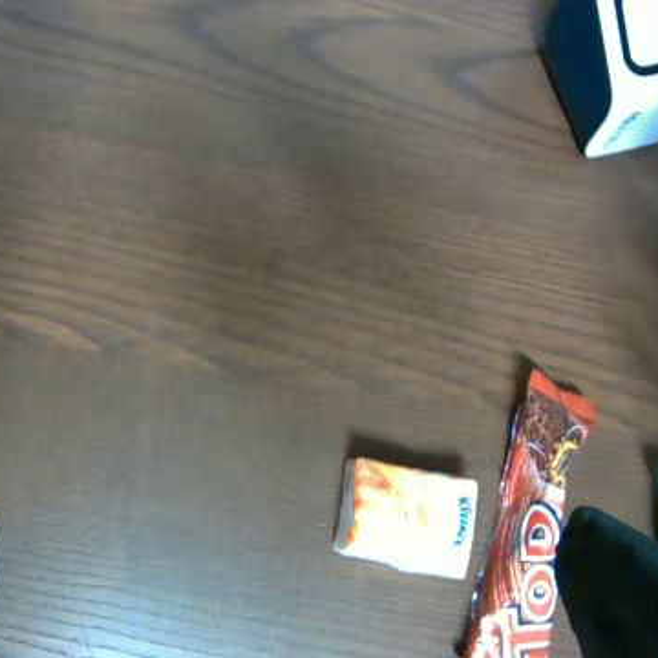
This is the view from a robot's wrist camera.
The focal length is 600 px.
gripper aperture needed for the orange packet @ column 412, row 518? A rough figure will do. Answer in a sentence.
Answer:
Measured across, the orange packet @ column 412, row 518 comes to 8 cm.
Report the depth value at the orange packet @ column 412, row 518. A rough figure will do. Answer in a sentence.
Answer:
In this image, the depth of the orange packet @ column 412, row 518 is roughly 33 cm.
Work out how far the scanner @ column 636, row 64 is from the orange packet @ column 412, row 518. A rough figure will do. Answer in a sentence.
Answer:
Taking depth into account, the scanner @ column 636, row 64 and the orange packet @ column 412, row 518 are 32 cm apart.
